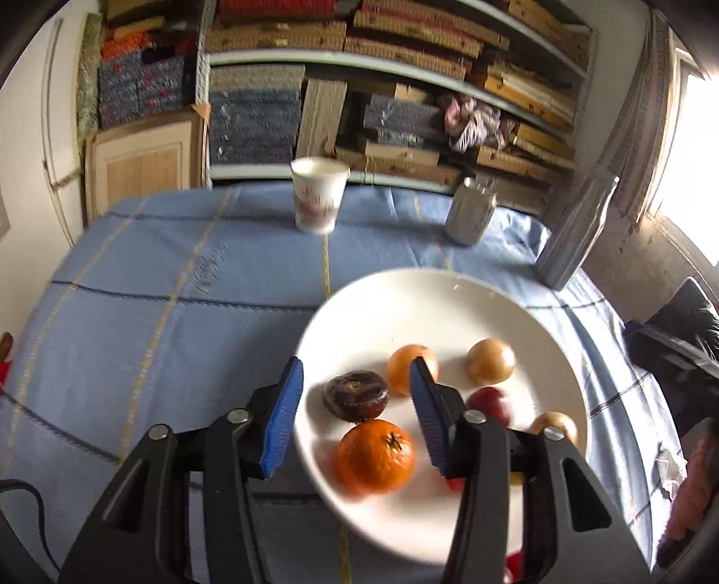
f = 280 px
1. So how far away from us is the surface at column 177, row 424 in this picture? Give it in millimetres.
153 millimetres
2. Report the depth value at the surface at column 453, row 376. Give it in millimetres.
217 millimetres
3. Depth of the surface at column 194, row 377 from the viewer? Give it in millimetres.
183 millimetres
